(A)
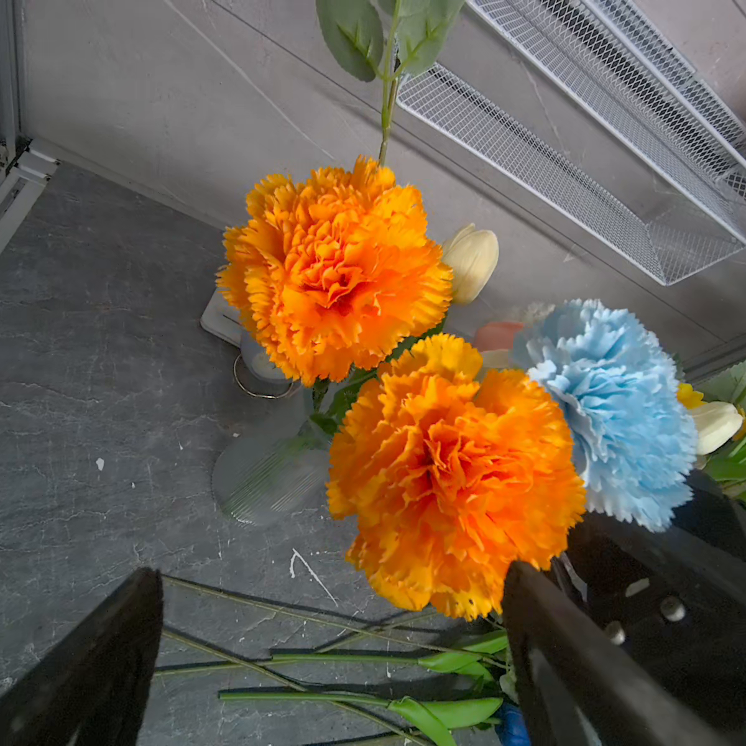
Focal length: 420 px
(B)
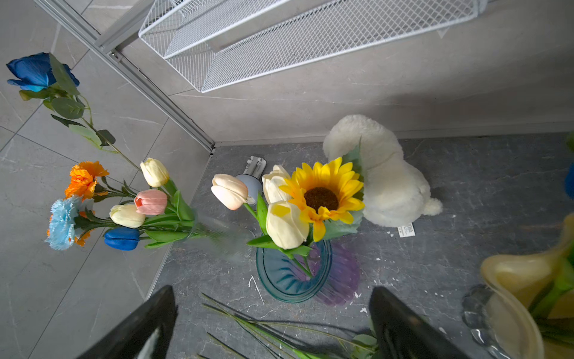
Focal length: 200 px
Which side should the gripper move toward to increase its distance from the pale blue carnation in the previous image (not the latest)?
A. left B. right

A.

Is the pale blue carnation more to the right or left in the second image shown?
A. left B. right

A.

